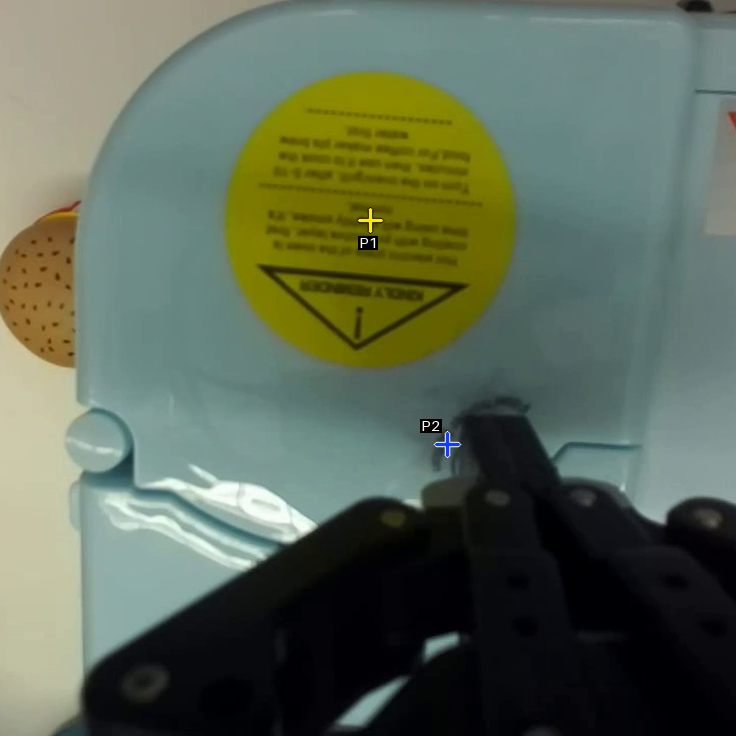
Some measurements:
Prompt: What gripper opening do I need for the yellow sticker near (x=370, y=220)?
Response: 6.5 cm.

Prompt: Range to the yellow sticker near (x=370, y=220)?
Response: 16.6 cm.

